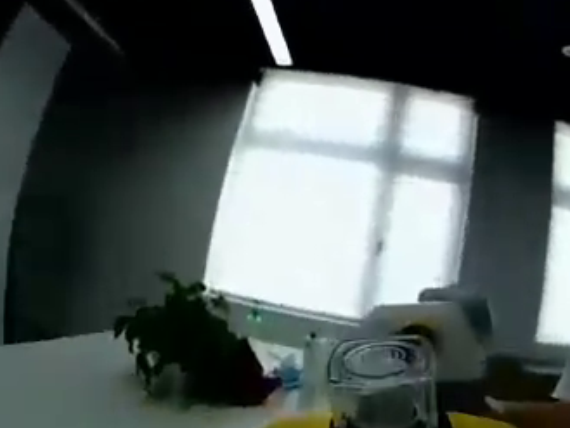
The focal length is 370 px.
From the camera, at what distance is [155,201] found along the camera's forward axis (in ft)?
9.393

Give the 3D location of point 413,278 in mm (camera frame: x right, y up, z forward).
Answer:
(879, -444, 2402)

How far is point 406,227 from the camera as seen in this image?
2471 millimetres

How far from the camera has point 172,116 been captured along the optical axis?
2984 millimetres

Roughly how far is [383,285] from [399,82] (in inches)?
61.97

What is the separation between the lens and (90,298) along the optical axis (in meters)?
2.842

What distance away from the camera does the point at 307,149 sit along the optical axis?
2.716 m

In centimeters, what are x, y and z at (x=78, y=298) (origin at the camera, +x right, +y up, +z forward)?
(-190.6, -67.0, 286.7)

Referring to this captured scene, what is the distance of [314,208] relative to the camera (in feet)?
8.614

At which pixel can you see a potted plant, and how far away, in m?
(184,342), 0.996 m

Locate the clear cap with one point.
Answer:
[385, 404]

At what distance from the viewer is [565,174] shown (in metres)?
2.235

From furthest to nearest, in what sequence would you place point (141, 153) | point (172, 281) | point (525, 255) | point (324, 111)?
point (141, 153) → point (324, 111) → point (525, 255) → point (172, 281)

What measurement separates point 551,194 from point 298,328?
2.151 meters

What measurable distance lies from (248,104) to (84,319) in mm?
2293

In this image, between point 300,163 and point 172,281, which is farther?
point 300,163

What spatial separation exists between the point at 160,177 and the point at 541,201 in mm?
2991

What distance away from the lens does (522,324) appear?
2122mm
